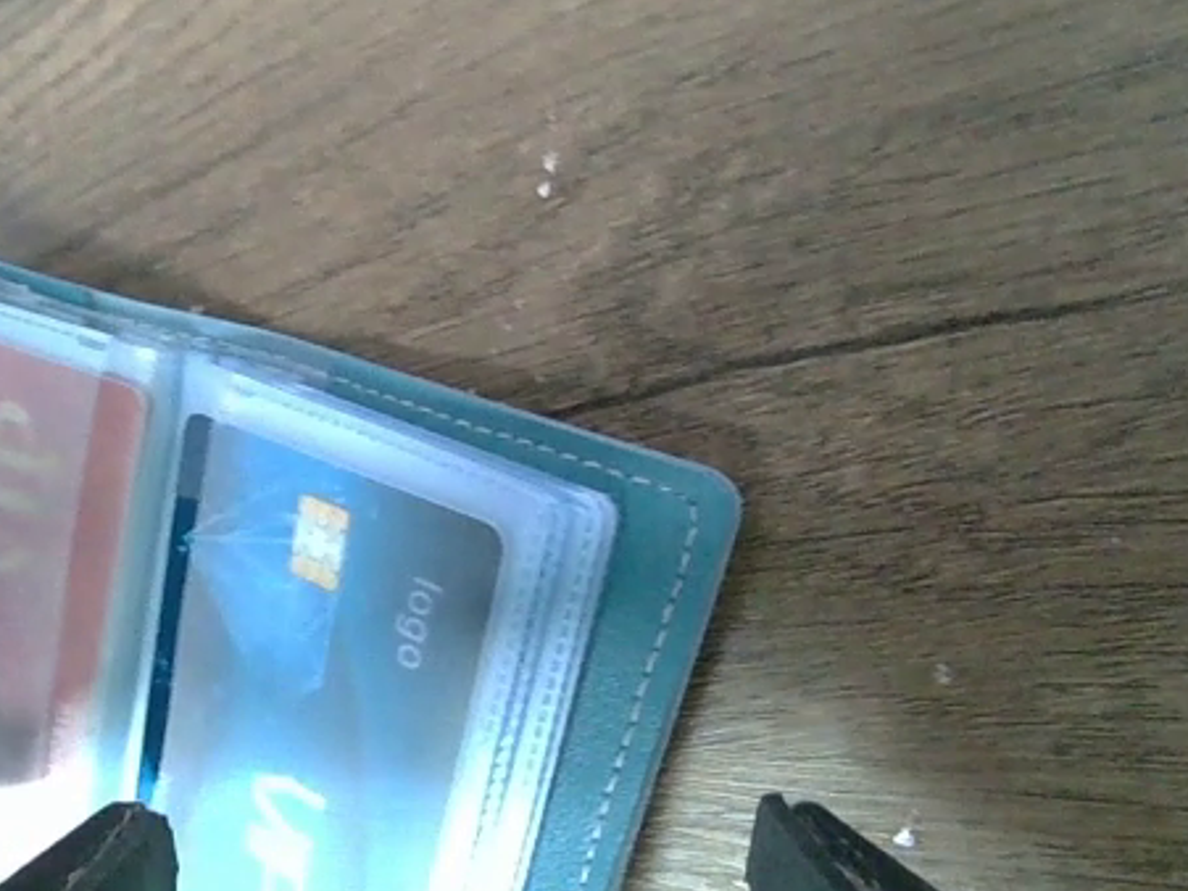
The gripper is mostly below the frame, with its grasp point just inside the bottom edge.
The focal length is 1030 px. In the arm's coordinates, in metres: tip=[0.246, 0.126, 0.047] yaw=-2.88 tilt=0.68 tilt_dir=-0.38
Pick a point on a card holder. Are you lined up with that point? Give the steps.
Card holder: pixel (675, 507)
Spot straight below the gripper: (583, 788)
Gap right in the picture ≈ 0.010 m
Gap up in the picture ≈ 0.033 m
Picture right, in the arm's axes = (cos(yaw), sin(yaw)) = (cos(-2.88), sin(-2.88)) = (-0.966, -0.259)
Picture up, in the arm's axes = (-sin(yaw), cos(yaw)) = (0.259, -0.966)
Move = gap right × picture right + gap up × picture up = 0.010 × (-0.966, -0.259) + 0.033 × (0.259, -0.966) = (-0.001, -0.034) m
New position = tip + move = (0.246, 0.126) + (-0.001, -0.034) = (0.245, 0.092) m
Length of the move = √((-0.001)² + (-0.034)²) = 0.034 m
Lined up (within 0.02 m)? 0.034 ≥ 0.02, so no
